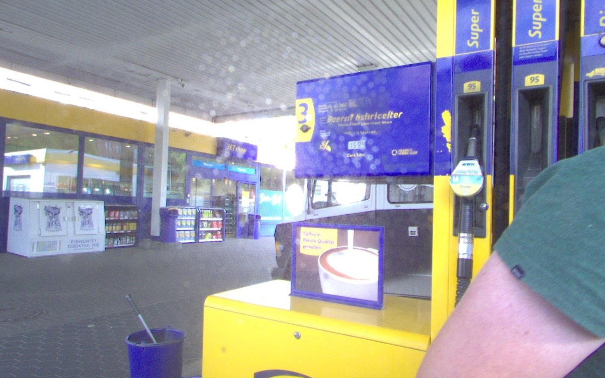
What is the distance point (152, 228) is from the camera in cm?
1248

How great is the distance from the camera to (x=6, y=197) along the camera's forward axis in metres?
9.61

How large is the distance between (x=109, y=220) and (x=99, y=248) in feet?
4.44

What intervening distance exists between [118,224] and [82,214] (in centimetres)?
145

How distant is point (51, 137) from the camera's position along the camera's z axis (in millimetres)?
12216

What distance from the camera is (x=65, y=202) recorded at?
986 cm

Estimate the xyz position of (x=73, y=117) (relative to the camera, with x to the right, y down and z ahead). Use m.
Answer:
(-5.73, -1.72, 10.81)

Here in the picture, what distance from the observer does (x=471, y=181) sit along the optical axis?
3.81ft

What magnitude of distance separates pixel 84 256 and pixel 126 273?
2.03 meters

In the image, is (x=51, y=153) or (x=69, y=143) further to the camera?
(x=51, y=153)

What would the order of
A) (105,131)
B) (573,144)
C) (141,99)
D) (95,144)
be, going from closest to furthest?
(573,144) → (105,131) → (95,144) → (141,99)

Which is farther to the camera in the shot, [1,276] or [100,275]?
[100,275]

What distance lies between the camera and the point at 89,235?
10327 millimetres

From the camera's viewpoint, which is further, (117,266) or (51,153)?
(51,153)

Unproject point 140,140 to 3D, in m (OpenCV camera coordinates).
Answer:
(-4.70, -1.34, 12.59)

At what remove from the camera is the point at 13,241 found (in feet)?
31.1

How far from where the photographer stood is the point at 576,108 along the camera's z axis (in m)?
1.07

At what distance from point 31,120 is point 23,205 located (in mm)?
1995

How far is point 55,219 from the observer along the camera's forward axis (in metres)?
9.61

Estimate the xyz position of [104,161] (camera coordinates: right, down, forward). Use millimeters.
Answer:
(-7893, -1060, 17247)

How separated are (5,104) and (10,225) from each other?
8.42 ft

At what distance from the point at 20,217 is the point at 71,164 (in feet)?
22.0

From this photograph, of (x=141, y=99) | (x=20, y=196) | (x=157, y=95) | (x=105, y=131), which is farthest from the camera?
(x=141, y=99)
